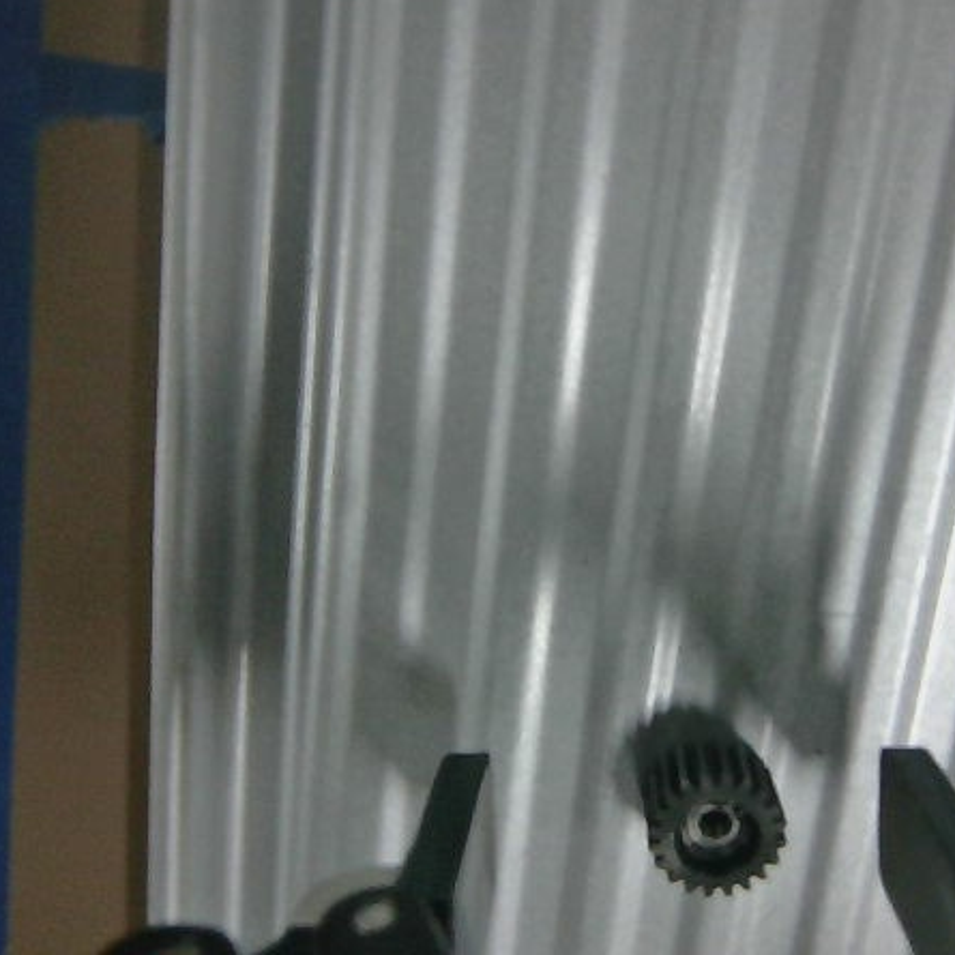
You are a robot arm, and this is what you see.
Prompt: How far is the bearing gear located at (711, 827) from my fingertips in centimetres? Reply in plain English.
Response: The gap from the gripper tips to the bearing gear located at (711, 827) is around 0.6 cm.

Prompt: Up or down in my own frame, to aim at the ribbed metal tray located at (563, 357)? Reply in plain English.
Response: To point straight at the ribbed metal tray located at (563, 357), the robot's hand shifts in its camera picture up.

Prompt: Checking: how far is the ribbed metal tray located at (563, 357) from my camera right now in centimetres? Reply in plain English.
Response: From where the picture was taken, the ribbed metal tray located at (563, 357) is about 14.8 cm away.

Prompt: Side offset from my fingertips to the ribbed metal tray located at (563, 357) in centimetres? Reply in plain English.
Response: The horizontal offset in the image from the tool tip to the ribbed metal tray located at (563, 357) is 1.9 cm to the left.

